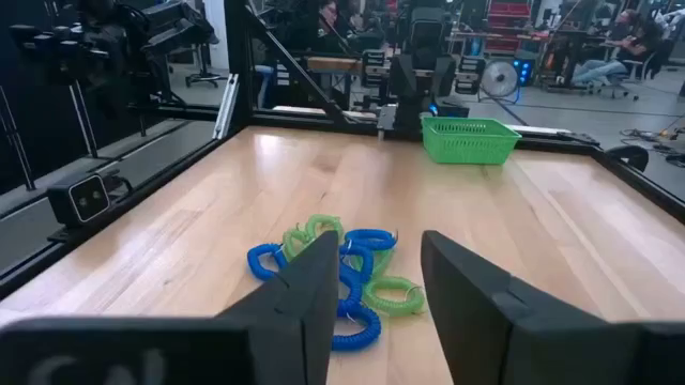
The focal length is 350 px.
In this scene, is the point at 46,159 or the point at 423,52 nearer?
the point at 423,52

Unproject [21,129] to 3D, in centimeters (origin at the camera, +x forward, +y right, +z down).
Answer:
(228.8, -213.4, -42.7)

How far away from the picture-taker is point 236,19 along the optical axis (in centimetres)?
69.3

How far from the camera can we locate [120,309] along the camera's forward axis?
29.1cm

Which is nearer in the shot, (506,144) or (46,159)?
(506,144)

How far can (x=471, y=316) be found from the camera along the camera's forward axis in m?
0.072

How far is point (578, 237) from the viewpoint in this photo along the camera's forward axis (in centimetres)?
42.2

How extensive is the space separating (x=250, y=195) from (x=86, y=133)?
3.050 metres

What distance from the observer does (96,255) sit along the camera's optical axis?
35.3 centimetres

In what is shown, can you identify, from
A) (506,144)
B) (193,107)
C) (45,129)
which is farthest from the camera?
(45,129)

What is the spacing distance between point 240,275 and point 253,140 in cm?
39.5

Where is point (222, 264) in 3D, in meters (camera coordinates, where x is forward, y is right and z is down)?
(0.350, -0.121, 0.072)

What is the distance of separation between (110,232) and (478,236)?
1.407 feet

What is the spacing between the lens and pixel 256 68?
764 millimetres

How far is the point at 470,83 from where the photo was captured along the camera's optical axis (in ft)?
1.766

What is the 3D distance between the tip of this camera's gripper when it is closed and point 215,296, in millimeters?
248

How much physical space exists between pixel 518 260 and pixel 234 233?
12.58 inches

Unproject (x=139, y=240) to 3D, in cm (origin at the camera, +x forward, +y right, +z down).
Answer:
(38.0, -22.3, 5.1)

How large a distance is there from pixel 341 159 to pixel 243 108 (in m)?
0.295

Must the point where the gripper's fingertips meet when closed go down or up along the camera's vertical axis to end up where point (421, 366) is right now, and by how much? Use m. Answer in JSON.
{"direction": "down", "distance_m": 0.111}

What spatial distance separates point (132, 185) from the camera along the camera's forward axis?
1.597 feet

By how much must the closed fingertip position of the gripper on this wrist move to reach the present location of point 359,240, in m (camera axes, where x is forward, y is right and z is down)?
(0.249, 0.008, 0.029)

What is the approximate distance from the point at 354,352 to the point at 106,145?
11.518 feet

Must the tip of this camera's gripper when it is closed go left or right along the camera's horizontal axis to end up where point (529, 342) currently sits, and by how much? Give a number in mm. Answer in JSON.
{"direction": "right", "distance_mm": 19}

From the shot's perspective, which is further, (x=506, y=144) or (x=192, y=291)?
(x=506, y=144)

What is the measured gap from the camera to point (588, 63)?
4257 millimetres

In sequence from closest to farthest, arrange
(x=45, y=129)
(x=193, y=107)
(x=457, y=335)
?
1. (x=457, y=335)
2. (x=193, y=107)
3. (x=45, y=129)
